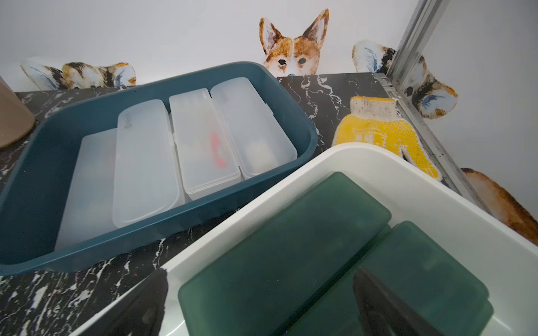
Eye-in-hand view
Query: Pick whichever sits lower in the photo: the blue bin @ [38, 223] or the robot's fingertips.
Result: The robot's fingertips.
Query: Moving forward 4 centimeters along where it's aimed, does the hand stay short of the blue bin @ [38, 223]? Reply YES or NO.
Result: YES.
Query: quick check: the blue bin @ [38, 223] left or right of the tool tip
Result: Left.
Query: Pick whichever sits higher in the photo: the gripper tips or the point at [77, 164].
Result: The point at [77, 164].
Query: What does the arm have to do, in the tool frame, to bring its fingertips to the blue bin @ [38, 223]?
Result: Left: 24.9 centimeters, down: 5.5 centimeters, forward: 9.8 centimeters.
